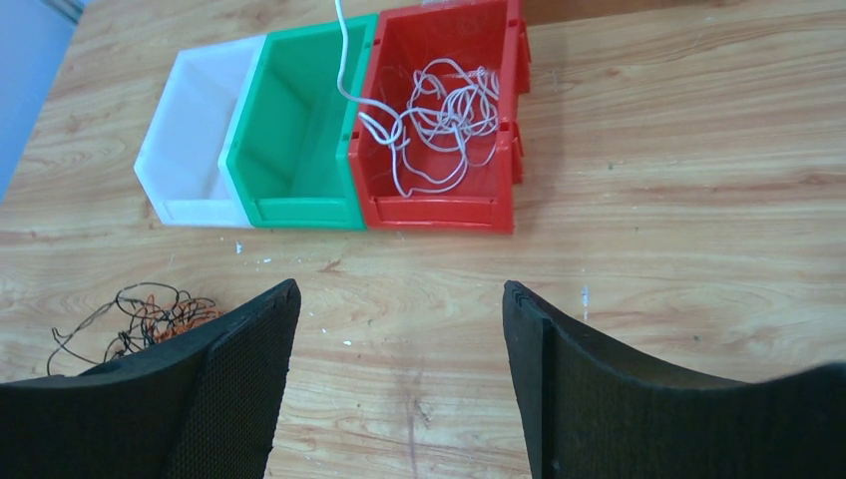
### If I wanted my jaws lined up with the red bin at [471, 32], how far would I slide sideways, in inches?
Right by 1.9 inches

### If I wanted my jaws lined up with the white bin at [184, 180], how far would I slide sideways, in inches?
Left by 9.7 inches

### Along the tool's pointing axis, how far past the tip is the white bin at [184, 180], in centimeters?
25.9 centimeters

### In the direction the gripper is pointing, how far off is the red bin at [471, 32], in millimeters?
280 millimeters

